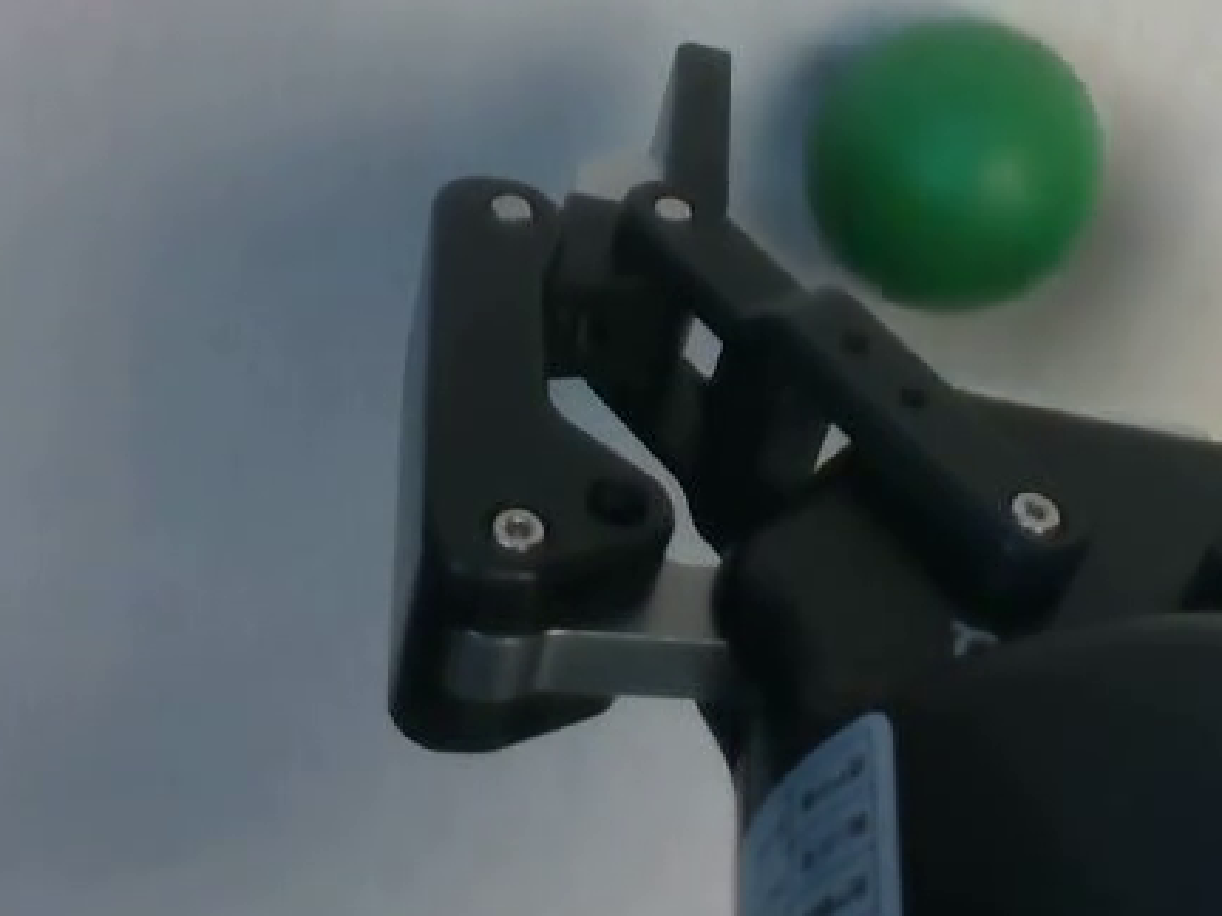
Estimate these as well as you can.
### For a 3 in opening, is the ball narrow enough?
yes

